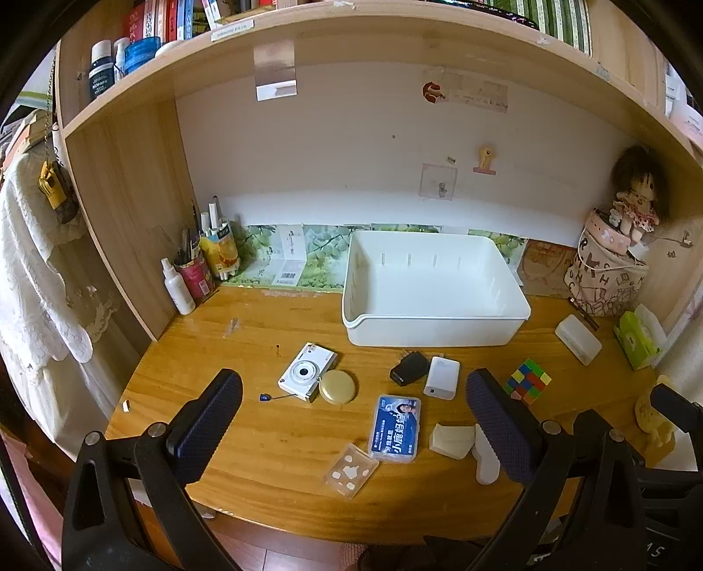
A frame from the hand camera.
[request] Give the depth of the spot at pixel x=353, y=399 relative to the camera.
A) 37.2 cm B) 24.3 cm
[reply] A) 37.2 cm
[request] Depth check: which is nearer the camera, the spot at pixel x=179, y=228 or the spot at pixel x=219, y=110?
A) the spot at pixel x=219, y=110 B) the spot at pixel x=179, y=228
[reply] A) the spot at pixel x=219, y=110
[request] What is the depth value of the spot at pixel x=319, y=314?
A) 89.6 cm B) 159.7 cm C) 50.3 cm
[reply] C) 50.3 cm
